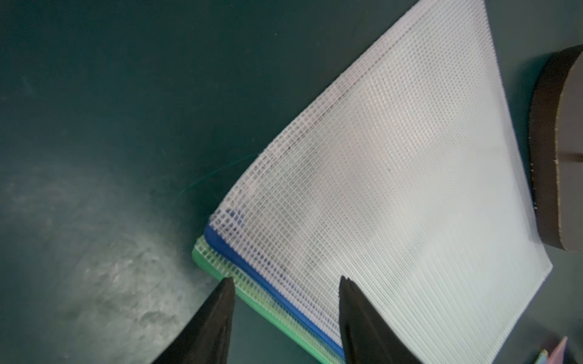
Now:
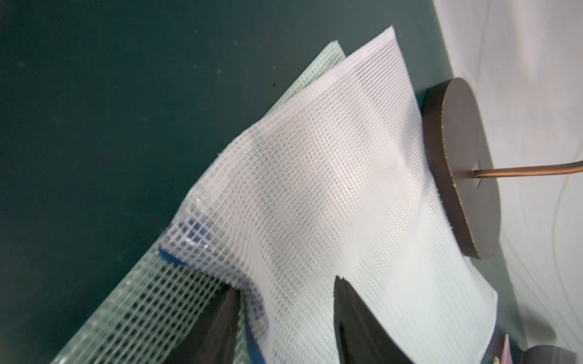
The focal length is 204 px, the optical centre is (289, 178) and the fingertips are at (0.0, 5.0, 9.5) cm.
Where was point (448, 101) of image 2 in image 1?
[574, 70]
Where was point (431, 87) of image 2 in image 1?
[559, 51]
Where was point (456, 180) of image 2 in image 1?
[559, 157]
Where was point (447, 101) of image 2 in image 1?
[575, 67]
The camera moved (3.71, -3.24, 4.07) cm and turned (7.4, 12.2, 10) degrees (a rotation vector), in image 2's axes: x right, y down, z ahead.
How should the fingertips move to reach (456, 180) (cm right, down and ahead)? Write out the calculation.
In image 1: (559, 157)
Lens distortion: small
Corrected for the turn = (559, 157) rotated by (-7.4, -12.2, -10) degrees = (458, 152)
Shift in y = 152 - 180 = -28 px
Pixels from centre = 152 - 178 = -26 px
Depth = (focal length × move down - pixels from centre × move ahead) / shift = (204 × (-3.24) - (-26) × 4.07) / (-28) = (-660.96 - (-105.82)) / (-28) = -555.14 / (-28) = 19.8 cm
Right of the camera = (x - centre x) × depth / focal length = (456 - 289) × 19.8 / 204 = 16.2 cm
Down from the camera = (y - centre y) × depth / focal length = (180 - 178) × 19.8 / 204 = 0.2 cm
Offset = (right, down, depth) - fingertips = (16.2, 0.2, 19.8) - (0.0, 5.0, 9.5) = (16.2, -4.8, 10.3) cm
Between the fingers? no
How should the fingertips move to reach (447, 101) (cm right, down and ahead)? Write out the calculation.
In image 1: (575, 67)
Lens distortion: small, but non-square pixels can throw off triangulation
Depth ≈ 19.7 cm
Right of the camera ≈ 15.2 cm
Down from the camera ≈ -7.0 cm
Offset = (right, down, depth) - fingertips = (15.2, -7.0, 19.7) - (0.0, 5.0, 9.5) = (15.2, -12.0, 10.2) cm
Between the fingers? no
